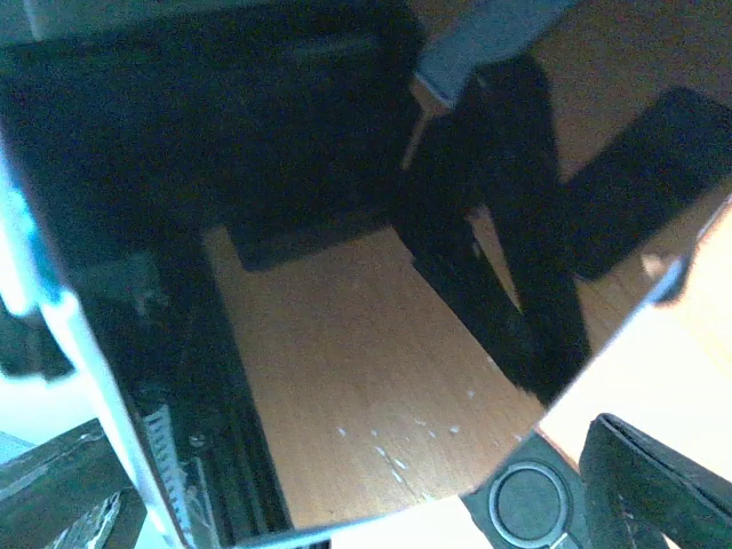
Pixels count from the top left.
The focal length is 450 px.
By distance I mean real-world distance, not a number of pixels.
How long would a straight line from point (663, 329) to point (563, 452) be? I get 12 cm.
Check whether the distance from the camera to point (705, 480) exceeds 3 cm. yes
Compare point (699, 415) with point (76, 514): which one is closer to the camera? Pretty sure it's point (76, 514).
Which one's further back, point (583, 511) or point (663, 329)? Point (663, 329) lies farther out.
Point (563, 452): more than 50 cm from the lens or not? no
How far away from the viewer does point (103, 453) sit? The camera is 7 cm from point (103, 453).
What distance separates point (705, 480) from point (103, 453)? Best guess: 9 cm.
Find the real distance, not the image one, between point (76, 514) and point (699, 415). About 33 cm, straight-line.
